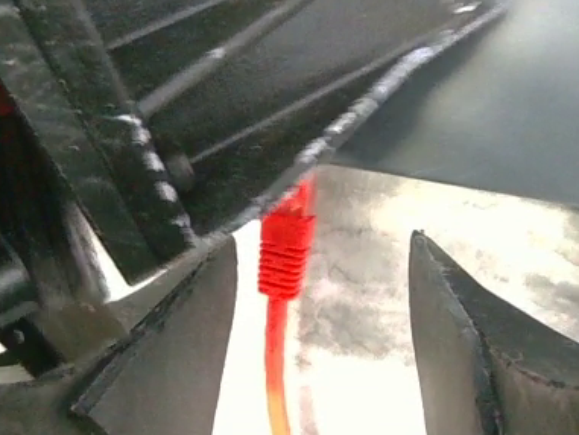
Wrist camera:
measured depth of the point at column 404, row 228 (cm) ... 16
closer to camera (the point at column 259, row 137 vs the point at column 494, row 248) ... point at column 259, row 137
measured distance the point at column 404, row 228 to the point at column 303, row 303 (cm) ... 4
